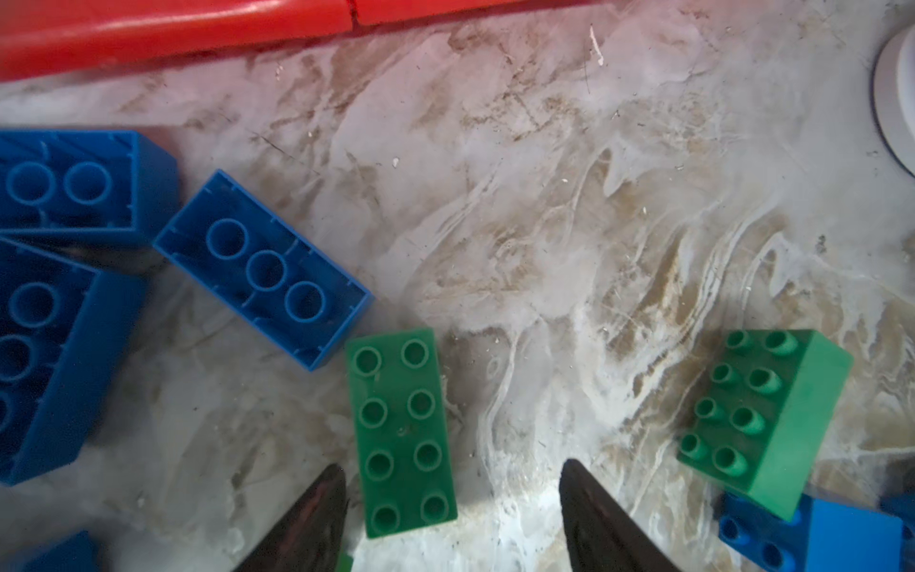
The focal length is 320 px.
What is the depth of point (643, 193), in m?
0.150
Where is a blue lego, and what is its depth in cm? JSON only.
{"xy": [265, 270], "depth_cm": 11.1}
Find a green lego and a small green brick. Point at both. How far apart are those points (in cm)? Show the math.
Green lego: pixel (764, 412), depth ≈ 12.2 cm
Small green brick: pixel (392, 362), depth ≈ 11.1 cm
Gap in the image plane ≈ 14.2 cm
Depth gap = 12.2 − 11.1 = 1.1 cm
Straight-line distance = √(gap in the image plane² + depth gap²) = √(14.2² + 1.1²) = 14.2 cm
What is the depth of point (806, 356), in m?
0.121
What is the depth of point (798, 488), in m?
0.116
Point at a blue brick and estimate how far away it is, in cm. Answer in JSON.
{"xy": [802, 541], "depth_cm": 11.6}
